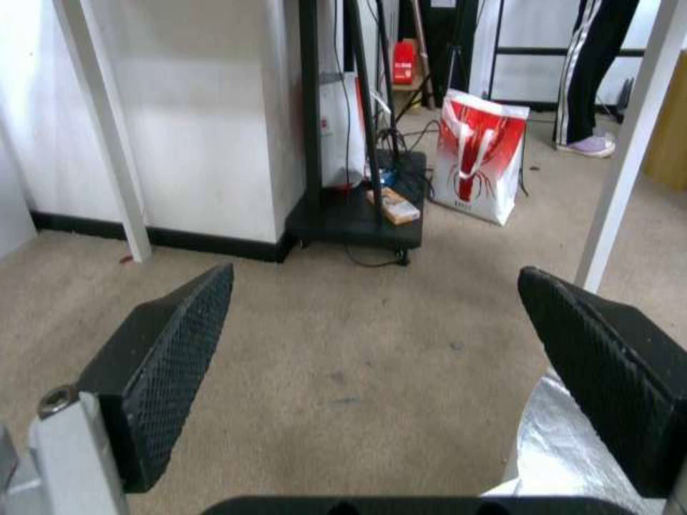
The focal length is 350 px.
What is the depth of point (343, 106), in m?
1.081
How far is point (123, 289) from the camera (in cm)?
98.6
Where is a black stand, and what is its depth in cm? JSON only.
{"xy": [328, 215], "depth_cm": 111.5}
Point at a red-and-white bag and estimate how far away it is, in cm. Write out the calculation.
Pixel: (483, 131)
Opposite edges: (437, 151), (519, 163)
Span in pixels = sqrt((519 - 437)^2 + (163 - 151)^2) = 83 px
Actual span ≈ 28.0 cm
Depth = focal length * actual span / span in pixels = 350 * 28.0 / 83 = 118.1 cm
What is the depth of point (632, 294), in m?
0.931
